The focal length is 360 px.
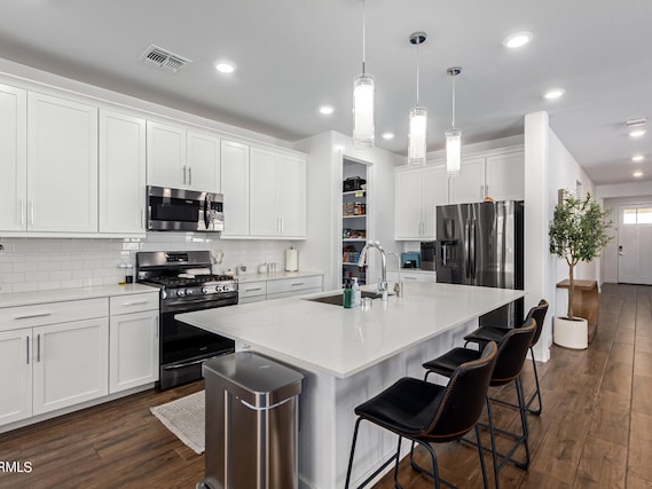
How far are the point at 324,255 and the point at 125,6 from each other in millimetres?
3162

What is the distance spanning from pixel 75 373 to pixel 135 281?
1023mm

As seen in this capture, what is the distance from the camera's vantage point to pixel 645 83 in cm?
321

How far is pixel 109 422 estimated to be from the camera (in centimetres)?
259

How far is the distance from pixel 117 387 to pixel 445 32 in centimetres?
362

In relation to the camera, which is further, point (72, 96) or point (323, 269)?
point (323, 269)

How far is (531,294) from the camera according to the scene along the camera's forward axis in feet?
13.3

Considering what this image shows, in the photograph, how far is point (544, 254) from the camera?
13.2ft

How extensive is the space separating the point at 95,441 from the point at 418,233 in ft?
14.6

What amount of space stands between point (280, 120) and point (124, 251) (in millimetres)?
2205

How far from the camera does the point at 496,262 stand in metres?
4.19

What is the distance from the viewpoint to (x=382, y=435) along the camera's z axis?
2064mm

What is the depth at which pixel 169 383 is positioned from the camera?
124 inches

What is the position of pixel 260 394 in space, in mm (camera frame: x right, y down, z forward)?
(-270, 618, 1478)

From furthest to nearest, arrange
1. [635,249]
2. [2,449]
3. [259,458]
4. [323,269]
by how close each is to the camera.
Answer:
1. [635,249]
2. [323,269]
3. [2,449]
4. [259,458]

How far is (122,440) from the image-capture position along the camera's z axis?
2.35 metres

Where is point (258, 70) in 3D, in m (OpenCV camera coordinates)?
(-0.56, -1.44, 2.97)

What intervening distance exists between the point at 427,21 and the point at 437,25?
0.09m

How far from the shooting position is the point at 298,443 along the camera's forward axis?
176cm

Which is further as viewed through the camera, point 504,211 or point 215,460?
point 504,211

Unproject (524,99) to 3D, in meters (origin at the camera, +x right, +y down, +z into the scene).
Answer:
(1.94, -1.43, 3.58)

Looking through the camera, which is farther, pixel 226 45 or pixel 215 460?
pixel 226 45

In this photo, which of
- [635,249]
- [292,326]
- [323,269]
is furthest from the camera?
[635,249]
